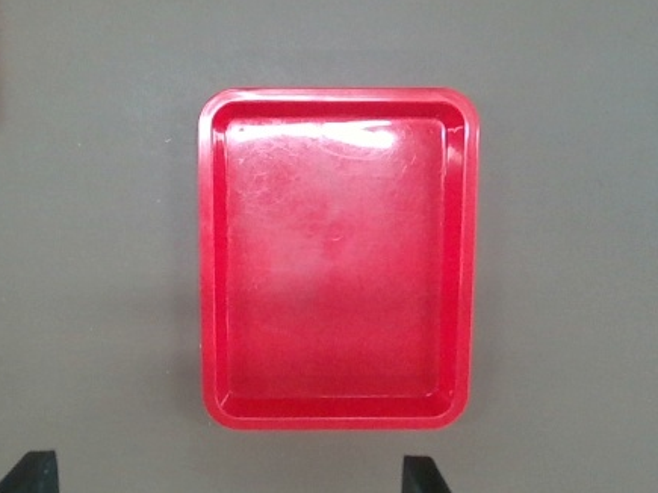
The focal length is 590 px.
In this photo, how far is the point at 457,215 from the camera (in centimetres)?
58.2

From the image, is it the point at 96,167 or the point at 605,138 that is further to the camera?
the point at 605,138

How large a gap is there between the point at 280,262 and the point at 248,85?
0.177 m

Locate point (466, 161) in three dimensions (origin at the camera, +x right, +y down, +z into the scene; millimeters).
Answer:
(129, -81, 570)

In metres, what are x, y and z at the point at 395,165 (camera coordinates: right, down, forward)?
(0.064, -0.080, 0.588)

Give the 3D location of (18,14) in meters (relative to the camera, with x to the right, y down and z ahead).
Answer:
(-0.300, -0.225, 0.540)

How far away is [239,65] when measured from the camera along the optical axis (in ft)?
1.856

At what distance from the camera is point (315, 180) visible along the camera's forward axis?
582 mm

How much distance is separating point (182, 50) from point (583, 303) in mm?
475

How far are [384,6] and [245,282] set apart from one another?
0.300m

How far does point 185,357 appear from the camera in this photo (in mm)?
590

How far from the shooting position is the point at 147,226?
0.573 metres

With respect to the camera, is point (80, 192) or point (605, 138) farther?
point (605, 138)

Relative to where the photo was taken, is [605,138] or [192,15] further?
[605,138]

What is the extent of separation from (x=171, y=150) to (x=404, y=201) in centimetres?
23.6

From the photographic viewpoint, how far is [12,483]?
124mm

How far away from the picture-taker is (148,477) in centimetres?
59.9

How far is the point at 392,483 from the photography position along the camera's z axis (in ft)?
2.044

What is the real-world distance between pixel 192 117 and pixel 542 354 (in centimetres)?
42.9

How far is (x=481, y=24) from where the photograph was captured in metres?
0.583

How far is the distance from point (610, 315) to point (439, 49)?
321 millimetres
